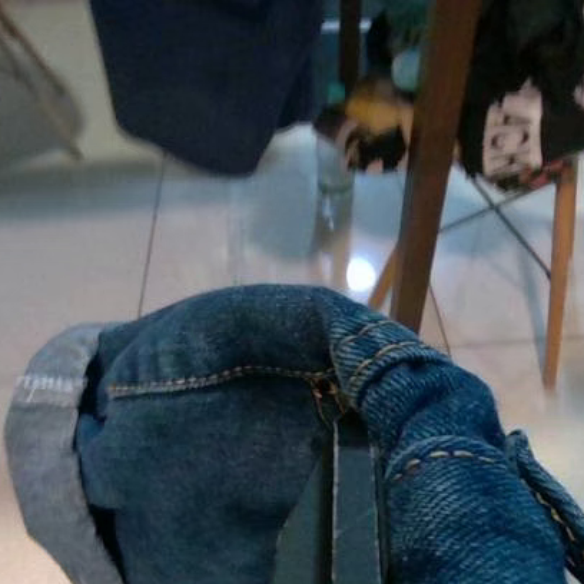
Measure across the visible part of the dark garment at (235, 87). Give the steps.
Real span ≈ 17.9 cm
Edges: (110, 87), (312, 87)
Apparent span = 312 − 110 = 202 px
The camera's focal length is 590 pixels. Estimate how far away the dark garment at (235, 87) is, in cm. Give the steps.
Distance = focal length × real span / apparent span = 590 × 17.9 / 202 = 52.3 cm
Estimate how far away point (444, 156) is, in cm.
66.5
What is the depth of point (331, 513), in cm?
7.6
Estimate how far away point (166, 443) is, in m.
0.146
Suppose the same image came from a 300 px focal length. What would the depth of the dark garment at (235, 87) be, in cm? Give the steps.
Distance = focal length × real span / apparent span = 300 × 17.9 / 202 = 26.6 cm
